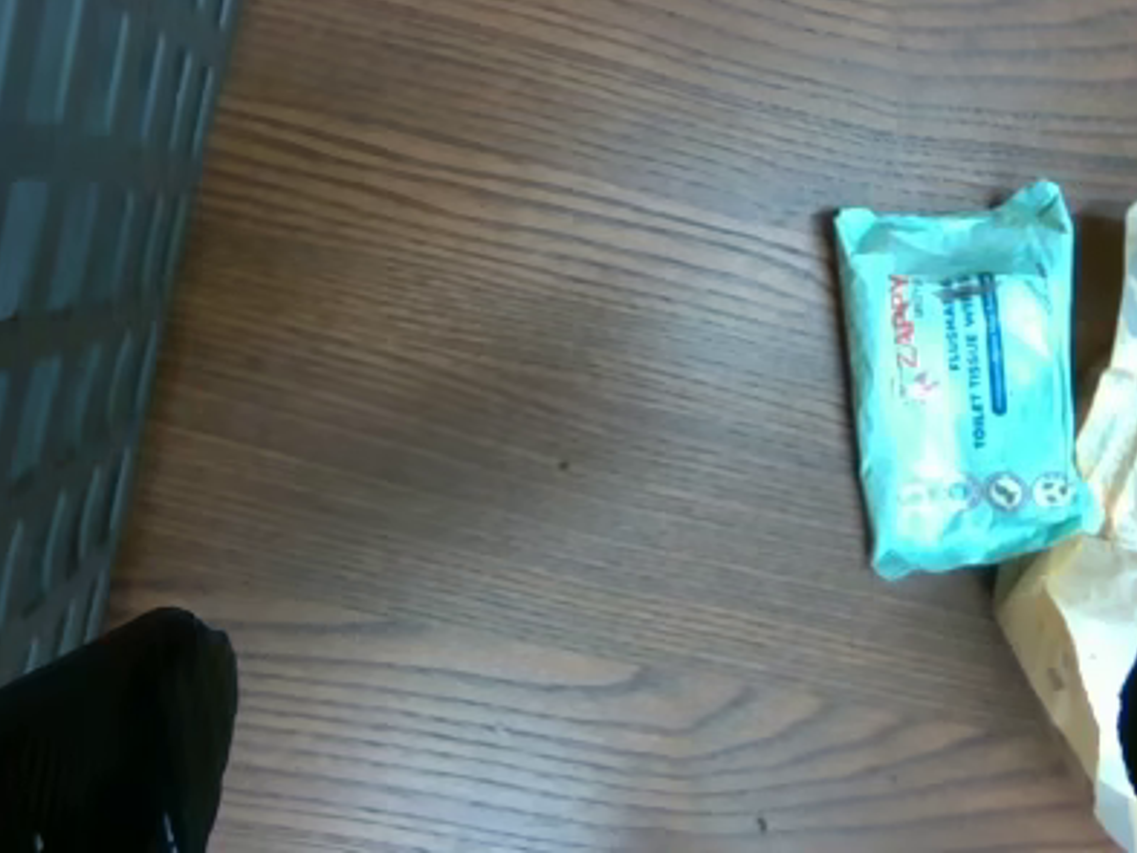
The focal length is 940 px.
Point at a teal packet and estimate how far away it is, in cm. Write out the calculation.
Location: (959, 279)
Endpoints: (953, 218), (987, 563)
Size in pixels = sqrt((987 - 953)**2 + (563 - 218)**2) = 347 px
True size ~ 11.8 cm
Distance from the camera = focal length * true size / size in pixels = 940 * 11.8 / 347 = 32.0 cm
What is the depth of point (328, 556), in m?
0.319
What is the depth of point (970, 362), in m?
0.305
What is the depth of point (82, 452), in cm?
24.5
